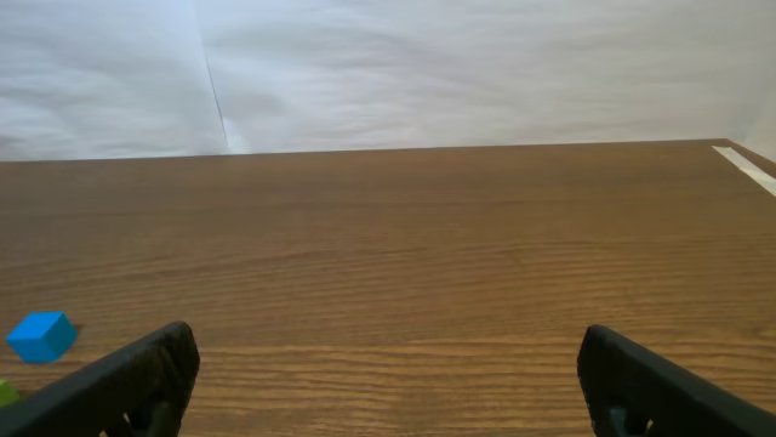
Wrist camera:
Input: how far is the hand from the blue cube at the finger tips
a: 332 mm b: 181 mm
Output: a: 332 mm
